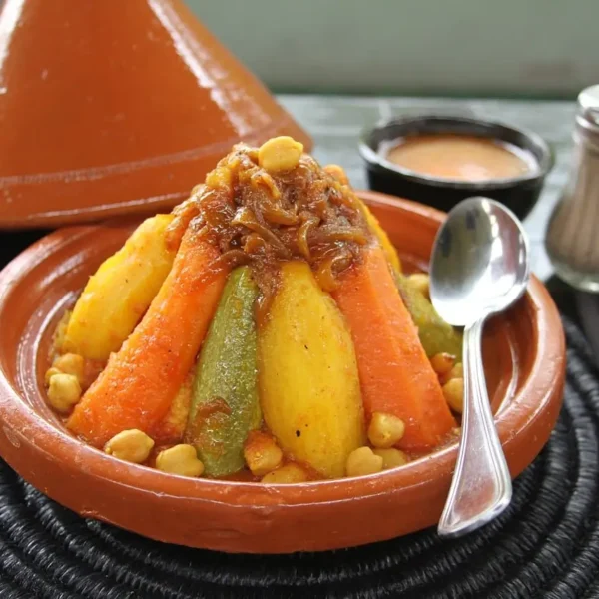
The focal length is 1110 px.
Input: Edge to edge, how wide is the yellow potato wedge at (309, 375)?
Output: About 1.5 inches.
Input: Before I go further, how long is the black ceramic bowl at (453, 188)?
Output: About 4.3 inches.
Input: What would the chickpea at (130, 446) measure tip to tip?
Output: About 0.7 inches.
Input: will need to grip the chickpea at (130, 446), how wide is it
Output: About 0.5 inches.
Input: Ranking the black ceramic bowl at (453, 188) and the chickpea at (130, 446) by distance from the camera, which comes out farther?
Output: The black ceramic bowl.
